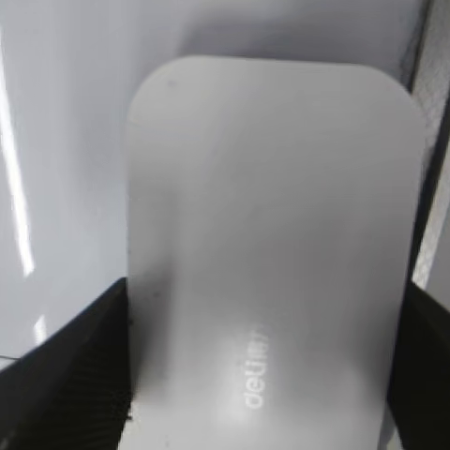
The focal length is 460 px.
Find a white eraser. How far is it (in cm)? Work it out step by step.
Position in the image: (270, 234)
Edges: (128, 252), (408, 258)
Span in pixels = sqrt((408 - 128)^2 + (258 - 252)^2) = 280 px
Real span: about 5.9 cm
Depth = focal length * real span / span in pixels = 460 * 5.9 / 280 = 9.7 cm
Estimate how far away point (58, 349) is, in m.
0.082
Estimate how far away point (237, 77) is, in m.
0.090
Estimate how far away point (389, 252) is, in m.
0.096
